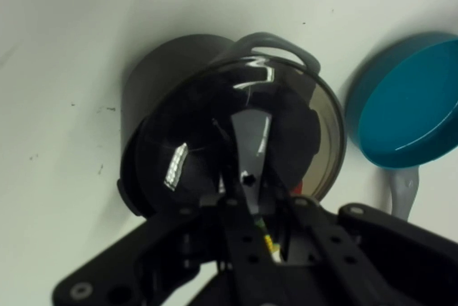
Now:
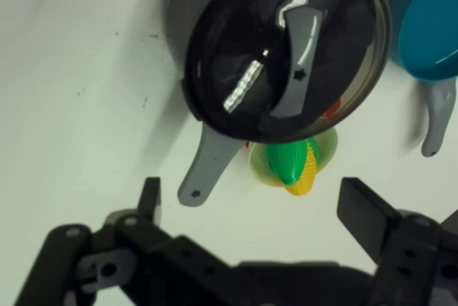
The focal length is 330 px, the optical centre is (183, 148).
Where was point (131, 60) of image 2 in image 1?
[87, 130]
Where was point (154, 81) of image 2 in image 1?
[111, 150]
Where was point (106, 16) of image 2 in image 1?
[62, 88]
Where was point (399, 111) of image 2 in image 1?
[364, 190]
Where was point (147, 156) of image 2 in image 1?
[106, 221]
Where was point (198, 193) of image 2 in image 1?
hidden
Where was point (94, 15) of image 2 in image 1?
[49, 87]
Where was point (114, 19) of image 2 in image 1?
[70, 92]
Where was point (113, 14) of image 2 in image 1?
[69, 87]
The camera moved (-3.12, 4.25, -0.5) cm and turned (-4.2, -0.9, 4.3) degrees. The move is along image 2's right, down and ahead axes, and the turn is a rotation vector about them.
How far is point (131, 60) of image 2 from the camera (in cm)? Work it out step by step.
Match in image 1: (87, 130)
Lens distortion: small
With the camera's turn undone = (87, 130) rotated by (4.2, 0.9, -4.3) degrees = (90, 113)
Parallax in y = 113 − 60 = 53 px
Pixels from centre = 113 − 148 = -35 px
Depth = (focal length × move down − pixels from centre × move ahead) ÷ parallax = (330 × 4.25 − (-35) × (-0.5)) ÷ 53 = (1402.5 − 17.5) ÷ 53 = 1385 ÷ 53 = 26.1 cm
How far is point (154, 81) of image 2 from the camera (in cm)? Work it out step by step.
Match in image 1: (111, 150)
Lens distortion: small
With the camera's turn undone = (111, 150) rotated by (4.2, 0.9, -4.3) degrees = (116, 131)
Parallax in y = 131 − 81 = 50 px
Pixels from centre = 131 − 148 = -17 px
Depth = (focal length × move down − pixels from centre × move ahead) ÷ parallax = (330 × 4.25 − (-17) × (-0.5)) ÷ 50 = (1402.5 − 8.5) ÷ 50 = 1394 ÷ 50 = 27.9 cm
